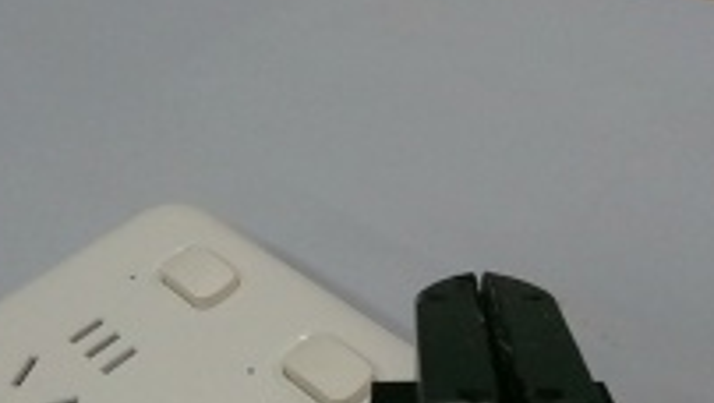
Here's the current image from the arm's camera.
Give the pixel coordinates of a button. If it isn't there, say "null". (326,372)
How far is point (143,121) from where the picture was taken (cm)? 28.1 centimetres
Next: point (90,220) or point (143,372), which is closer to the camera? point (143,372)
